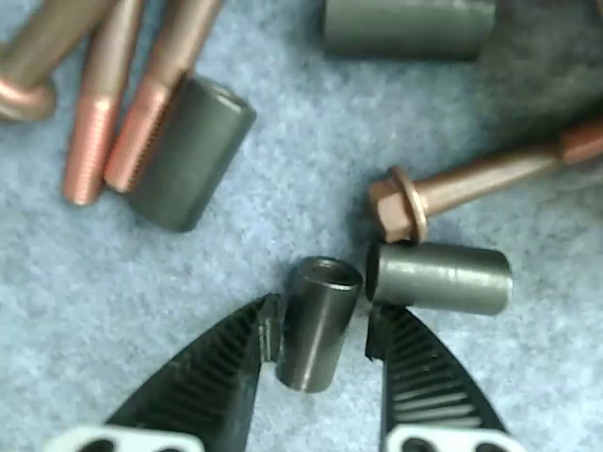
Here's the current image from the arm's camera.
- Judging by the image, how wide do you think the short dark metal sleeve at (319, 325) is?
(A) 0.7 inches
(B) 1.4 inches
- (A) 0.7 inches
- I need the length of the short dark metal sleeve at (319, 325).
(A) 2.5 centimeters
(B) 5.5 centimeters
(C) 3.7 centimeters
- (C) 3.7 centimeters
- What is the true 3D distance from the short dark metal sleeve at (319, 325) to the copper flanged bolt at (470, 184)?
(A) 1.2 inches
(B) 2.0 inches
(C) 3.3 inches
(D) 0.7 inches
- (B) 2.0 inches
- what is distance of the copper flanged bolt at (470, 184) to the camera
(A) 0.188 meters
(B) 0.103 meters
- (B) 0.103 meters
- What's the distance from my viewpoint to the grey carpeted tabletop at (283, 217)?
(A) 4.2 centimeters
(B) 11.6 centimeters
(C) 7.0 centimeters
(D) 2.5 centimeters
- (B) 11.6 centimeters
